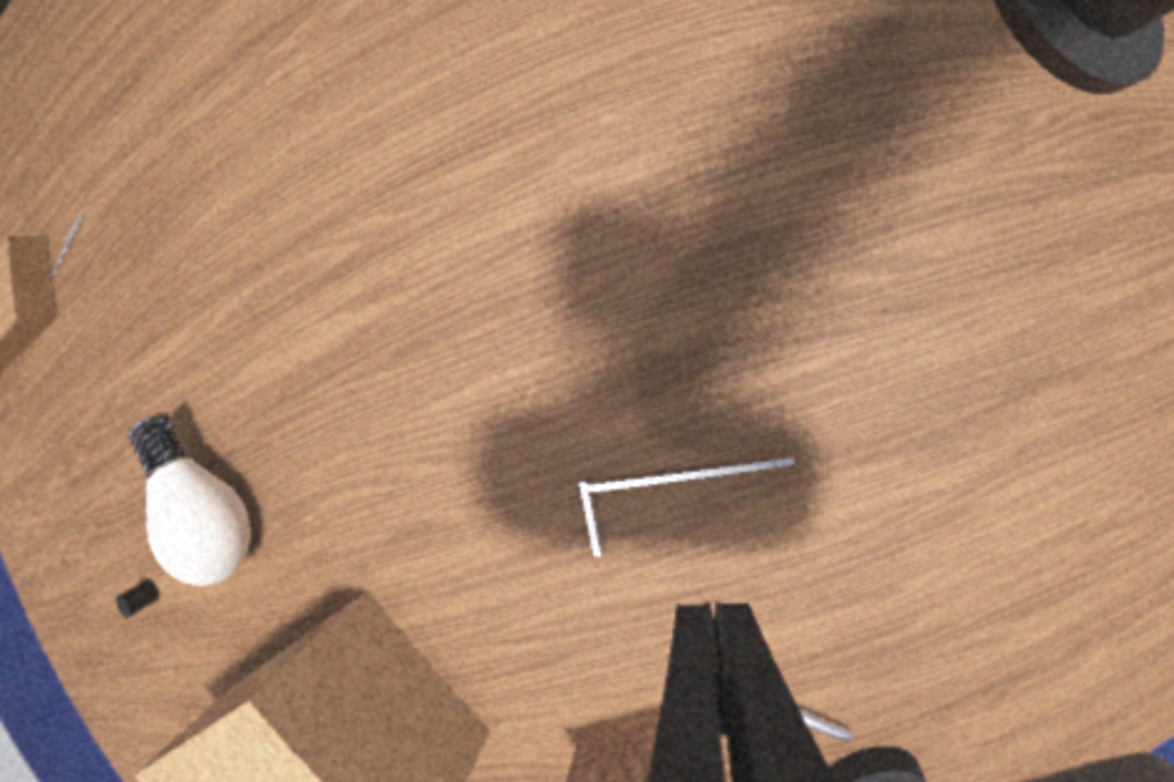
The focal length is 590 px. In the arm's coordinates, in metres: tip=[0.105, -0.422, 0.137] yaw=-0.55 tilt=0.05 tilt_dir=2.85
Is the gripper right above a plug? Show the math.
Plug: pixel (827, 726)
Where the gripper would land: (706, 494)
Error right in the image ≈ 0.059 m
Error up in the image ≈ -0.110 m
Image right, in the arm's axes = (cos(yaw), sin(yaw)) = (cos(-0.55), sin(-0.55)) = (0.853, -0.523)
Image up, in the arm's axes = (-sin(yaw), cos(yaw)) = (0.523, 0.853)
Move = error right × image right + error up × image up = 0.059 × (0.853, -0.523) + (-0.110) × (0.523, 0.853) = (-0.007, -0.125) m
New position = tip + move = (0.105, -0.422) + (-0.007, -0.125) = (0.098, -0.547) m
Distance to move = √((-0.007)² + (-0.125)²) = 0.125 m
Lined up (within 0.02 m)? 0.125 ≥ 0.02, so no
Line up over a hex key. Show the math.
Hex key: pixel (666, 477)
Where the gripper would land: (706, 494)
Error right in the image ≈ -0.016 m
Error up in the image ≈ 0.008 m
Image right, in the arm's axes = (cos(yaw), sin(yaw)) = (cos(-0.55), sin(-0.55)) = (0.853, -0.523)
Image up, in the arm's axes = (-sin(yaw), cos(yaw)) = (0.523, 0.853)
Move = error right × image right + error up × image up = -0.016 × (0.853, -0.523) + 0.008 × (0.523, 0.853) = (-0.009, 0.015) m
New position = tip + move = (0.105, -0.422) + (-0.009, 0.015) = (0.096, -0.407) m
Distance to move = √((-0.009)² + 0.015²) = 0.017 m
Lined up already (within 0.02 m)? 0.017 < 0.02, so yes
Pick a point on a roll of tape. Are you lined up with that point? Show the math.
Roll of tape: pixel (882, 773)
Where the gripper would land: (706, 494)
Error right in the image ≈ 0.087 m
Error up in the image ≈ -0.133 m
Image right, in the arm's axes = (cos(yaw), sin(yaw)) = (cos(-0.55), sin(-0.55)) = (0.853, -0.523)
Image up, in the arm's axes = (-sin(yaw), cos(yaw)) = (0.523, 0.853)
Move = error right × image right + error up × image up = 0.087 × (0.853, -0.523) + (-0.133) × (0.523, 0.853) = (0.005, -0.159) m
New position = tip + move = (0.105, -0.422) + (0.005, -0.159) = (0.110, -0.581) m
Distance to move = √(0.005² + (-0.159)²) = 0.159 m
Lined up (within 0.02 m)? 0.159 ≥ 0.02, so no
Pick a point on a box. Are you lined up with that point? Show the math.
Box: pixel (318, 731)
Where the gripper would land: (706, 494)
Error right in the image ≈ -0.139 m
Error up in the image ≈ -0.076 m
Image right, in the arm's axes = (cos(yaw), sin(yaw)) = (cos(-0.55), sin(-0.55)) = (0.853, -0.523)
Image up, in the arm's axes = (-sin(yaw), cos(yaw)) = (0.523, 0.853)
Move = error right × image right + error up × image up = -0.139 × (0.853, -0.523) + (-0.076) × (0.523, 0.853) = (-0.158, 0.008) m
New position = tip + move = (0.105, -0.422) + (-0.158, 0.008) = (-0.053, -0.414) m
Distance to move = √((-0.158)² + 0.008²) = 0.158 m
Lined up (within 0.02 m)? 0.158 ≥ 0.02, so no
